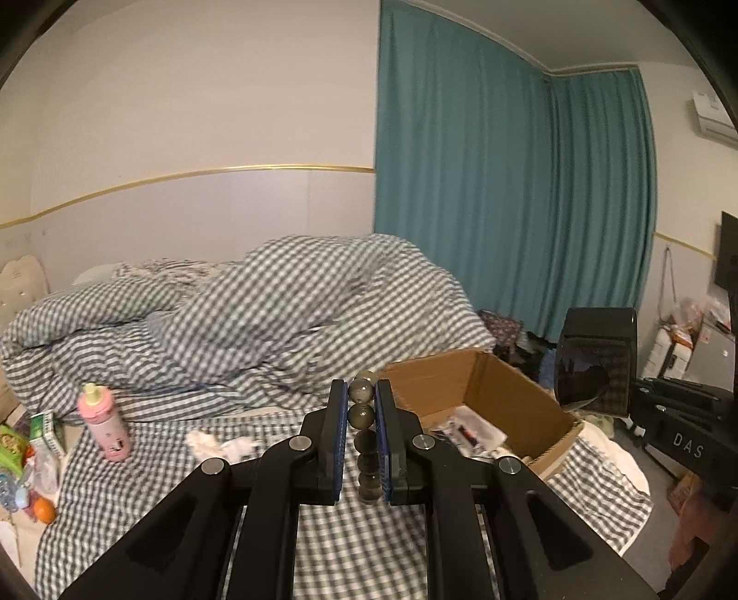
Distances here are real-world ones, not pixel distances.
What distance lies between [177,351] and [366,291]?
417 millimetres

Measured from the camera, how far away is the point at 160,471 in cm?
36.5

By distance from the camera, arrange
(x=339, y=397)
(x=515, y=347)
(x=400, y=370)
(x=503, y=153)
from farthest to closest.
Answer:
(x=515, y=347) > (x=503, y=153) > (x=400, y=370) > (x=339, y=397)

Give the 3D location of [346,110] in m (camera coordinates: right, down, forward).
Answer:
(-0.059, -1.014, 1.134)

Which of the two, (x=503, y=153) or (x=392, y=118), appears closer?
(x=392, y=118)

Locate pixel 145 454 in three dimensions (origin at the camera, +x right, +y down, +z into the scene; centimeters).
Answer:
(-41.9, 27.1, 39.3)

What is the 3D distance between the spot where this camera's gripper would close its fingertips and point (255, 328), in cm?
42.2

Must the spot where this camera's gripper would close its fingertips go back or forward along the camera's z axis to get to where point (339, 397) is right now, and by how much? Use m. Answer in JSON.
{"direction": "back", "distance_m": 0.021}

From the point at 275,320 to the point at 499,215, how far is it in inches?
70.34

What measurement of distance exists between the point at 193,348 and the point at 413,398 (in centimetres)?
42.6

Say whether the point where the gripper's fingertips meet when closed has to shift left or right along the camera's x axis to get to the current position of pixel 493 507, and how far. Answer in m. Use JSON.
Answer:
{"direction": "right", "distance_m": 0.036}

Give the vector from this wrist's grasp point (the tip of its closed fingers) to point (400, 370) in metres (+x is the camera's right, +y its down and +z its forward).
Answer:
(0.071, 0.057, 0.340)

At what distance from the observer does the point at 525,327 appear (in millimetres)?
2184

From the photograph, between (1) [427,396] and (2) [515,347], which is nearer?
(1) [427,396]

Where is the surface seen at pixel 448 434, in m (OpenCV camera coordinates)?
(0.157, 0.205, 0.448)

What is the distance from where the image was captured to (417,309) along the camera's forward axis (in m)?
0.628

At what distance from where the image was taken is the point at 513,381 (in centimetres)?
44.4

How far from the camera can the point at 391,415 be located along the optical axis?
0.312ft

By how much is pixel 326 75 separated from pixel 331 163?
0.497 metres

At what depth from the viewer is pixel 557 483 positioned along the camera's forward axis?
34.2cm

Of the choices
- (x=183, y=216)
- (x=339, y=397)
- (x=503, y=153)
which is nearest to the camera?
(x=339, y=397)

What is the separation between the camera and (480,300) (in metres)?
1.973

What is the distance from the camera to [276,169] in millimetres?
1160

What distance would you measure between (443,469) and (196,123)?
4.922 feet

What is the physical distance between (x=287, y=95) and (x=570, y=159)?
2.108 metres

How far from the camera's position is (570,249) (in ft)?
5.750

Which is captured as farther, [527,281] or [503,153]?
[527,281]
